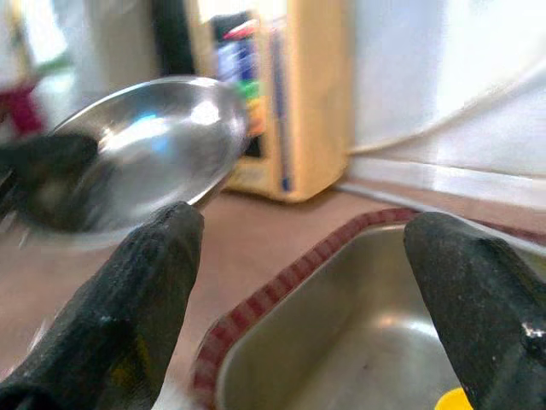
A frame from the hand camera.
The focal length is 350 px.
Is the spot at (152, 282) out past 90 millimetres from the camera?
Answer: no
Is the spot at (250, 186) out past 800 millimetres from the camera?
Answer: no
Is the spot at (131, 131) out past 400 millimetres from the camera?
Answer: no
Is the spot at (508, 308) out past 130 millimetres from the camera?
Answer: no
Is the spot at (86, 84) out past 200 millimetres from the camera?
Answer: yes
